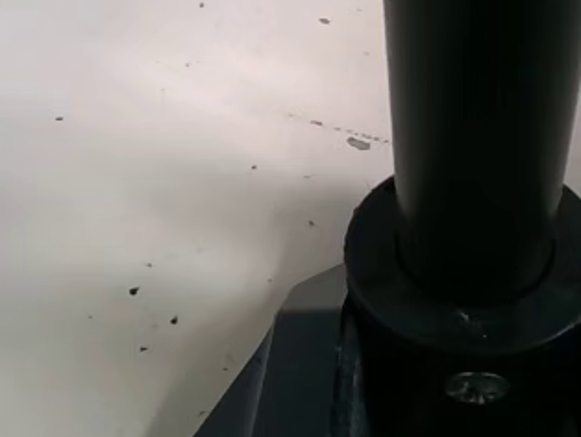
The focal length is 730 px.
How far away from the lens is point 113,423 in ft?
0.33

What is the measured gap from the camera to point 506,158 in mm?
62

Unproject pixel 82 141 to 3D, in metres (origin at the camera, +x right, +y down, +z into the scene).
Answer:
(-0.036, -0.014, 0.136)

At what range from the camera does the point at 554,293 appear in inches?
2.83

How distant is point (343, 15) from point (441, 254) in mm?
97

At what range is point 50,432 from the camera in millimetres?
100

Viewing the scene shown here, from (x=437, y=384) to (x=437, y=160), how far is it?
0.02m

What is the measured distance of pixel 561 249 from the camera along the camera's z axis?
0.07 meters

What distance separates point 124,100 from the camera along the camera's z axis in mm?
143

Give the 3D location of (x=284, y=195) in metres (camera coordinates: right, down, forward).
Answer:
(-0.001, -0.004, 0.123)

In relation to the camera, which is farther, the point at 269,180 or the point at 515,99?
the point at 269,180

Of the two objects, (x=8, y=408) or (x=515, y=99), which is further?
(x=8, y=408)

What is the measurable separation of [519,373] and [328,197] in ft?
0.19

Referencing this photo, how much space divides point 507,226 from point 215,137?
76 millimetres

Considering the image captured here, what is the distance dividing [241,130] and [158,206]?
0.071 ft

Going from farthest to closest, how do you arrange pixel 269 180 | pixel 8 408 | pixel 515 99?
pixel 269 180 > pixel 8 408 > pixel 515 99

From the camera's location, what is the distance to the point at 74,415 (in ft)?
0.33

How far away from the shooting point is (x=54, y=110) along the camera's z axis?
0.469 feet

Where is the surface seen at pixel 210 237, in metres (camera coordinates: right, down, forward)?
(-0.012, 0.003, 0.118)

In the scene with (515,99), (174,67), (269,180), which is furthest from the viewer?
(174,67)

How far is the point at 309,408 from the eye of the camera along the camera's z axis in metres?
0.06

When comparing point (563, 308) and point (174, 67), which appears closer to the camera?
point (563, 308)

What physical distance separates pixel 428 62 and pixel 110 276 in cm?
7.2
